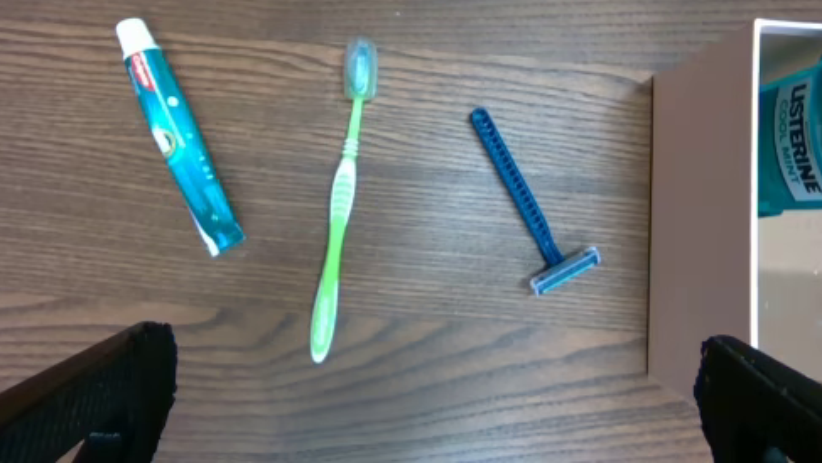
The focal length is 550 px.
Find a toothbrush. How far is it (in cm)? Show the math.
Location: (358, 81)
Edge pixels: (324, 360), (365, 39)
Size in the image = sqrt((365 - 324)^2 + (360 - 39)^2) = 324 px
Real size: about 18.4 cm
Depth = focal length * real size / size in the image = 550 * 18.4 / 324 = 31.2 cm
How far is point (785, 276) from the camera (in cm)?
33.6
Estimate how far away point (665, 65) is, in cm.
34.8
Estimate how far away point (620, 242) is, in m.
0.33
